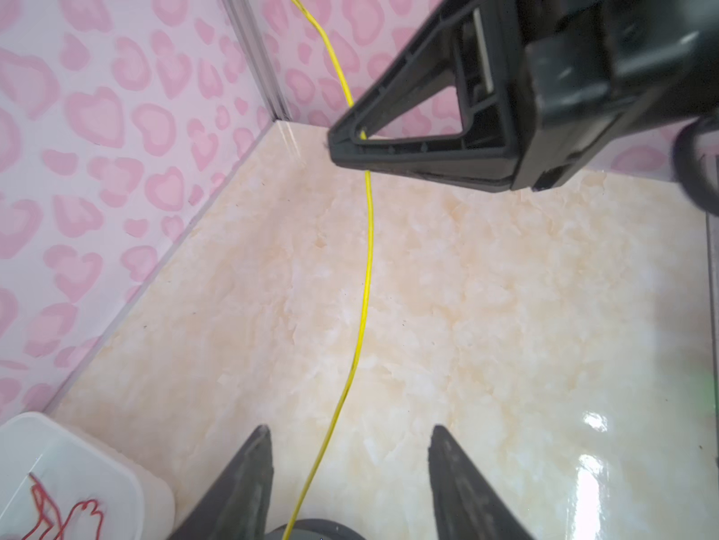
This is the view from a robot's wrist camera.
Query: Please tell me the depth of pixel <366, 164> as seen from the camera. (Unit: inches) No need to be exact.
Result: 5 in
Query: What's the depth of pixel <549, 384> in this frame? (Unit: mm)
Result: 330 mm
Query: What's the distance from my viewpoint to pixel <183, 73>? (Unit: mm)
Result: 483 mm
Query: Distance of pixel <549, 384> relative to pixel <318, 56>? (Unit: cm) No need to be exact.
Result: 60 cm
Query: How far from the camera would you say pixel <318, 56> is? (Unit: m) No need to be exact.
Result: 0.56 m
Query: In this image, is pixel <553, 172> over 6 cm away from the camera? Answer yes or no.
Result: yes
